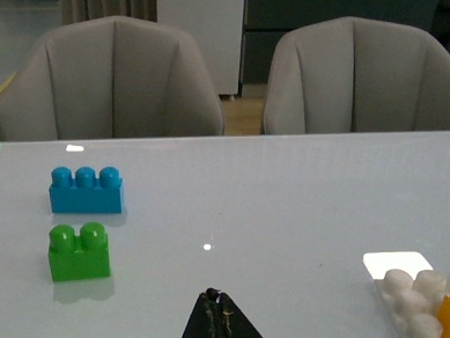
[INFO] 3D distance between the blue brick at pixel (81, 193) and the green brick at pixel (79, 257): 14.1 centimetres.
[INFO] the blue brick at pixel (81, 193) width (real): 6.2 centimetres.
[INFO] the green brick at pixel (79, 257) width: 6.3 centimetres.
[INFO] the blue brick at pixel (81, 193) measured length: 9.6 centimetres.
